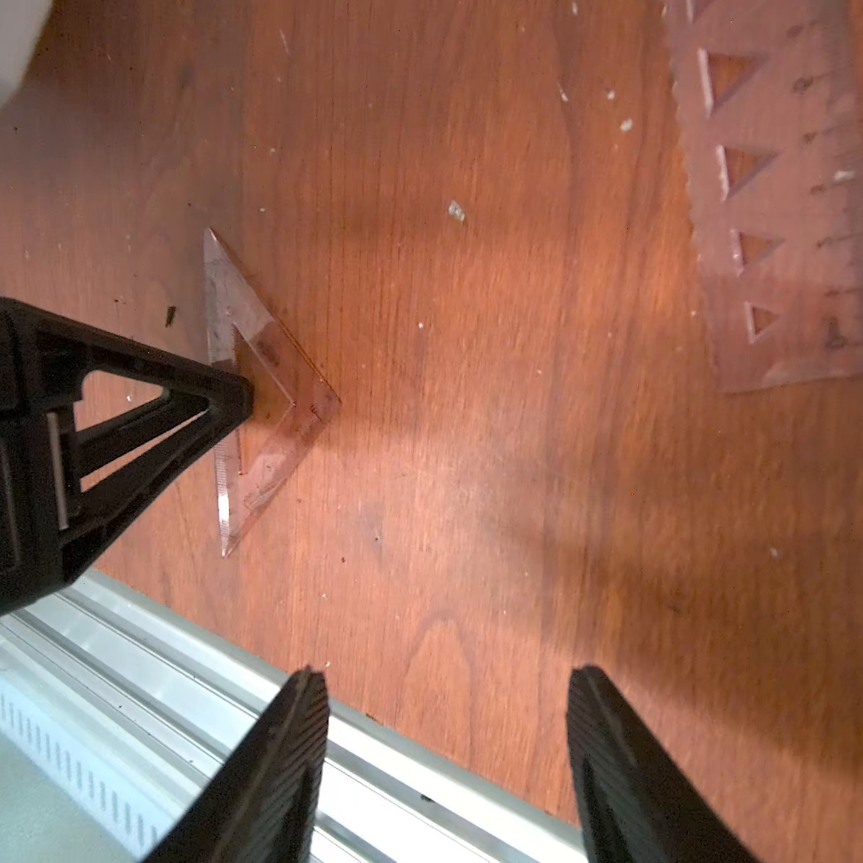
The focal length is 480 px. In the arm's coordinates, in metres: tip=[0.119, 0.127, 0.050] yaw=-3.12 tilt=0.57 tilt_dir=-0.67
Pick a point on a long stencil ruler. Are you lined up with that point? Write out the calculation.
Long stencil ruler: at (758, 55)
Where the gripper would land: (529, 604)
Gap right in the image ≈ 0.046 m
Gap up in the image ≈ 0.122 m
Image right, in the arm's axes = (cos(yaw), sin(yaw)) = (cos(-3.12), sin(-3.12)) = (-1.000, -0.022)
Image up, in the arm's axes = (-sin(yaw), cos(yaw)) = (0.022, -1.000)
Move = gap right × image right + gap up × image up = 0.046 × (-1.000, -0.022) + 0.122 × (0.022, -1.000) = (-0.043, -0.123) m
New position = tip + move = (0.119, 0.127) + (-0.043, -0.123) = (0.076, 0.004) m
Length of the move = √((-0.043)² + (-0.123)²) = 0.130 m
Lined up (within 0.02 m)? 0.130 ≥ 0.02, so no
